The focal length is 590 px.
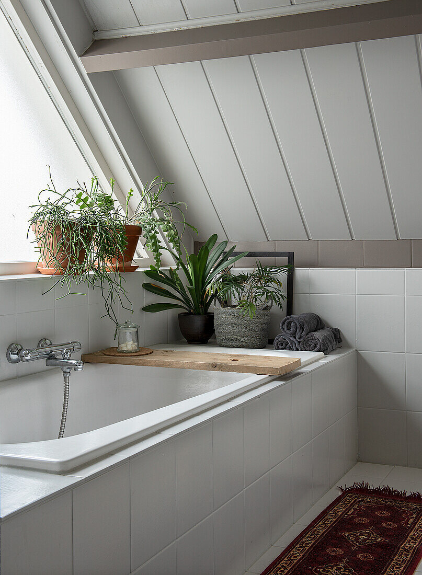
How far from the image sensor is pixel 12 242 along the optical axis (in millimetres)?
2418

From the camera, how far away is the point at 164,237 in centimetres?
310

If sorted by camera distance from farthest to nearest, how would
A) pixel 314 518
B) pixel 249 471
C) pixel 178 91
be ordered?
1. pixel 178 91
2. pixel 314 518
3. pixel 249 471

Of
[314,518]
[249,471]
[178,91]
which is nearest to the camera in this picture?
[249,471]

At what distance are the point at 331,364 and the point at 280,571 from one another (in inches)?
38.2

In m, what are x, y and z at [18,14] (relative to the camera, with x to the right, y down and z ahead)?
(-0.75, -1.06, 2.29)

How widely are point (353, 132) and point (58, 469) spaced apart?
1955mm

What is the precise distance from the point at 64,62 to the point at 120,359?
4.17 feet

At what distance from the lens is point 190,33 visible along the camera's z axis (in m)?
2.32

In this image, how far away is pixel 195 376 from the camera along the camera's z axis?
7.91ft

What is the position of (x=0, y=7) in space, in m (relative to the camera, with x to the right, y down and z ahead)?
(-0.81, -1.09, 2.28)

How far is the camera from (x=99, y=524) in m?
1.25

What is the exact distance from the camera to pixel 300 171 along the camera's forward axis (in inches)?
111

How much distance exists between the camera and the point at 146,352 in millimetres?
2580

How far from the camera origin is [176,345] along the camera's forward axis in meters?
2.94

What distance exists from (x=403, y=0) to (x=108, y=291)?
1.63 metres

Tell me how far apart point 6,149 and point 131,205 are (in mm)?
793

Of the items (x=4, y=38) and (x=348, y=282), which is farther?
(x=348, y=282)

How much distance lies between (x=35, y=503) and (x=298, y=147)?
6.79 ft

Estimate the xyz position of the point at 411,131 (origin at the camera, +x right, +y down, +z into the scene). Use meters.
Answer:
(0.86, -0.67, 2.51)

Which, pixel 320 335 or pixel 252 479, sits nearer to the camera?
pixel 252 479

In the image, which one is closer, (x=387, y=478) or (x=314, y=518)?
(x=314, y=518)

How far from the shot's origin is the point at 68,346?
226 centimetres
